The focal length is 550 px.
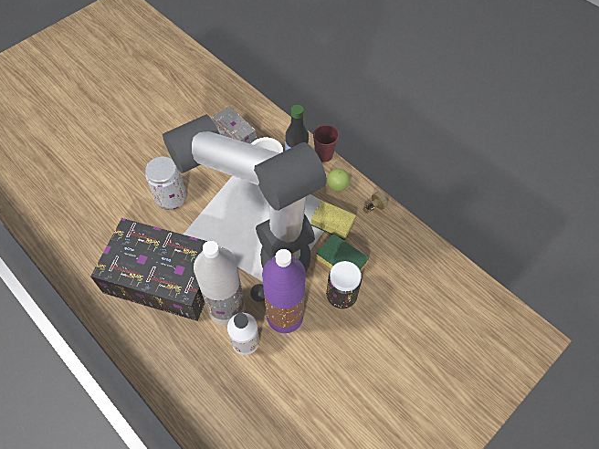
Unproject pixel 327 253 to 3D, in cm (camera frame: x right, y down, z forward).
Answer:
(6.9, 7.1, 136.0)

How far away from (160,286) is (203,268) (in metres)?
0.21

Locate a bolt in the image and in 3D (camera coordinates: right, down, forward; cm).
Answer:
(376, 203), at (20.1, -5.6, 143.4)

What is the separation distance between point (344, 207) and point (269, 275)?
0.45 meters

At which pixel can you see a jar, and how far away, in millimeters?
(343, 285), 1224 millimeters

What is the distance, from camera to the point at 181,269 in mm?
1259

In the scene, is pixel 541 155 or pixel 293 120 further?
pixel 541 155

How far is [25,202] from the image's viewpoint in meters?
1.46

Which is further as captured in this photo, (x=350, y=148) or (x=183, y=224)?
(x=350, y=148)

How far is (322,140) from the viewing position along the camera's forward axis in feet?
5.03

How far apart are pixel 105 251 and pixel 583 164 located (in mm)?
2153

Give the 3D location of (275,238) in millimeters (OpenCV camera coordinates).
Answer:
(-53, 31, 1212)

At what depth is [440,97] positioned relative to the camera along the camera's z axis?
2.71 metres

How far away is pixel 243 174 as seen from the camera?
106.9cm

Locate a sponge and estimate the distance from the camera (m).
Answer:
[340,253], 1.360 m

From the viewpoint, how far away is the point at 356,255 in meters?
1.36

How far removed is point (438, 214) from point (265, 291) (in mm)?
1411

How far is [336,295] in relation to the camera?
1.25 meters

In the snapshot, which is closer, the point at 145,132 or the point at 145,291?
the point at 145,291

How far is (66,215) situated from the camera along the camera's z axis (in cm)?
144.1
